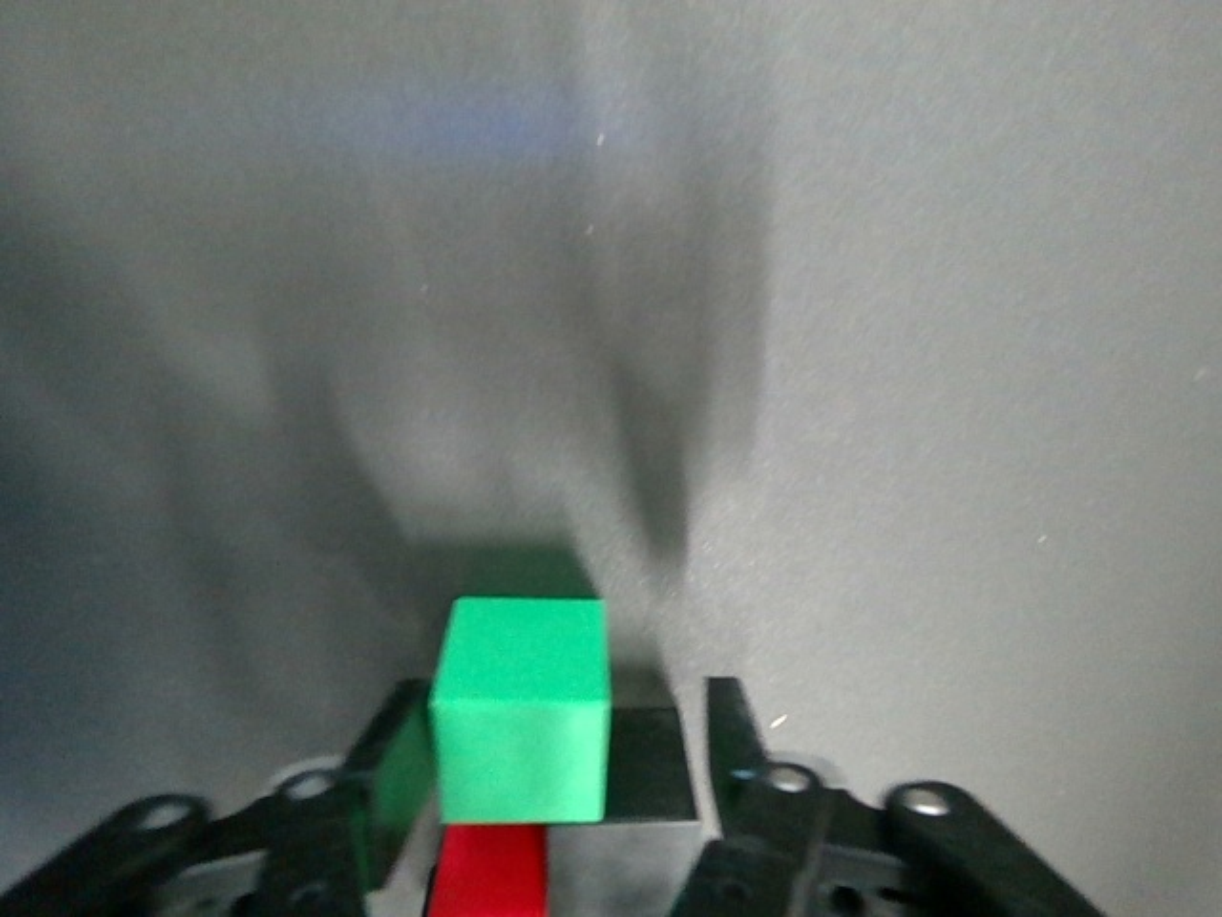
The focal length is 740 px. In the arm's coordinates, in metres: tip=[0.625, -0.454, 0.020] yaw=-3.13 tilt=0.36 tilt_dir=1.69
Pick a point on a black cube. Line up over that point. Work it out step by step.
Black cube: at (638, 765)
Where the gripper would land: (570, 746)
Offset right in the picture ≈ 0.014 m
Offset up in the picture ≈ 0.002 m
Picture right, in the arm's axes = (cos(yaw), sin(yaw)) = (cos(-3.13), sin(-3.13)) = (-1.000, -0.012)
Picture up, in the arm's axes = (-sin(yaw), cos(yaw)) = (0.012, -1.000)
Move = offset right * picture right + offset up * picture up = 0.014 * (-1.000, -0.012) + 0.002 * (0.012, -1.000) = (-0.014, -0.002) m
Goal = tip + move = (0.625, -0.454) + (-0.014, -0.002) = (0.611, -0.456) m
Length of the move = sqrt((-0.014)^2 + (-0.002)^2) = 0.014 m
Lined up to begin with (within 0.02 m)? 0.014 < 0.02, so yes
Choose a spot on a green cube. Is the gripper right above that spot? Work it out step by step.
Green cube: at (522, 707)
Where the gripper would land: (570, 746)
Offset right in the picture ≈ -0.007 m
Offset up in the picture ≈ 0.032 m
Picture right, in the arm's axes = (cos(yaw), sin(yaw)) = (cos(-3.13), sin(-3.13)) = (-1.000, -0.012)
Picture up, in the arm's axes = (-sin(yaw), cos(yaw)) = (0.012, -1.000)
Move = offset right * picture right + offset up * picture up = -0.007 * (-1.000, -0.012) + 0.032 * (0.012, -1.000) = (0.007, -0.032) m
Goal = tip + move = (0.625, -0.454) + (0.007, -0.032) = (0.632, -0.486) m
Length of the move = sqrt(0.007^2 + (-0.032)^2) = 0.033 m
Lined up (within 0.02 m)? 0.033 >= 0.02, so no
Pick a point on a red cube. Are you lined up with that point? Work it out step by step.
Red cube: at (493, 874)
Where the gripper would land: (570, 746)
Offset right in the picture ≈ -0.015 m
Offset up in the picture ≈ -0.007 m
Picture right, in the arm's axes = (cos(yaw), sin(yaw)) = (cos(-3.13), sin(-3.13)) = (-1.000, -0.012)
Picture up, in the arm's axes = (-sin(yaw), cos(yaw)) = (0.012, -1.000)
Move = offset right * picture right + offset up * picture up = -0.015 * (-1.000, -0.012) + (-0.007) * (0.012, -1.000) = (0.015, 0.007) m
Goal = tip + move = (0.625, -0.454) + (0.015, 0.007) = (0.640, -0.447) m
Length of the move = sqrt(0.015^2 + 0.007^2) = 0.017 m
Lined up (within 0.02 m)? 0.017 < 0.02, so yes
